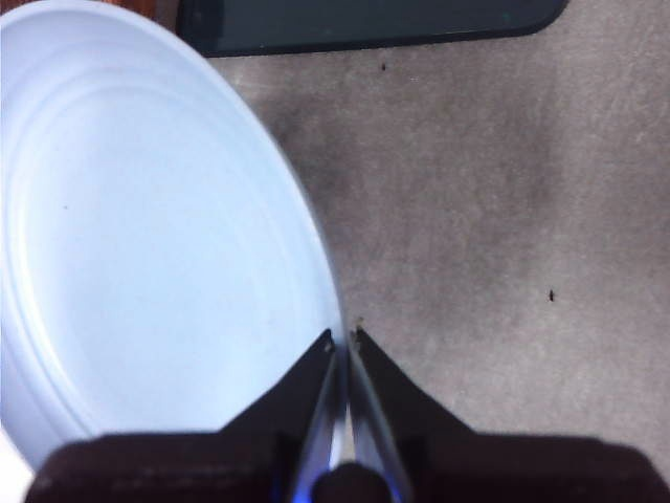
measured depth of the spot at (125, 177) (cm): 18
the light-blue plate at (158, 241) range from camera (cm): 18
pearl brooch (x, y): Pearl brooch not visible.
